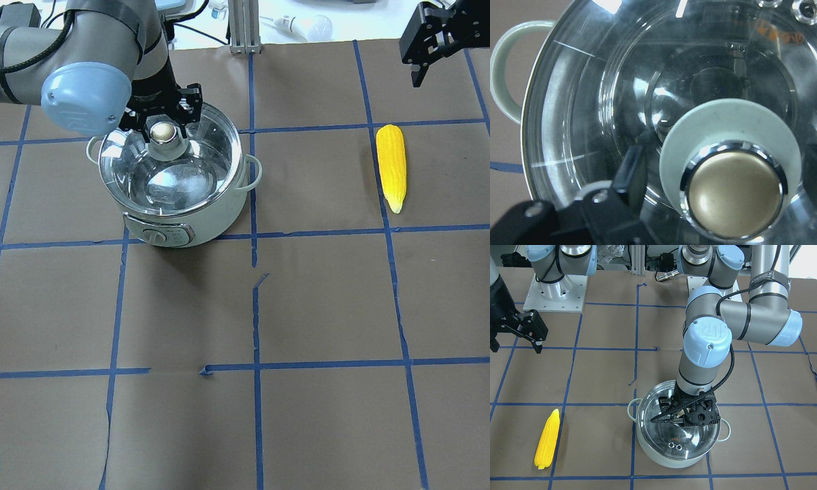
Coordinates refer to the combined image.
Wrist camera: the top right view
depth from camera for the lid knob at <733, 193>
Roughly 13.0 centimetres
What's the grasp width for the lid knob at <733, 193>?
Roughly 3.8 centimetres
